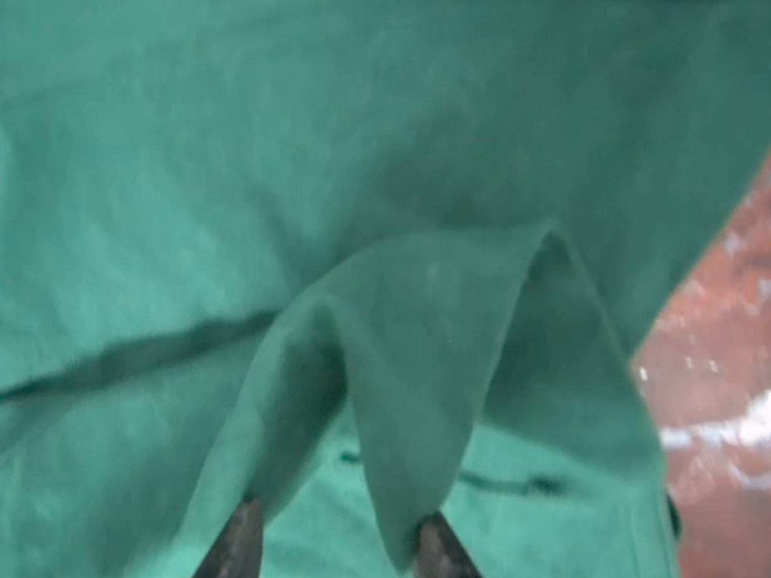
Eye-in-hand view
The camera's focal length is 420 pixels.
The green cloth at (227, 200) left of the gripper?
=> Yes
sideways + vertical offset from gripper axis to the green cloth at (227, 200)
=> Left 3.0 cm and up 5.0 cm
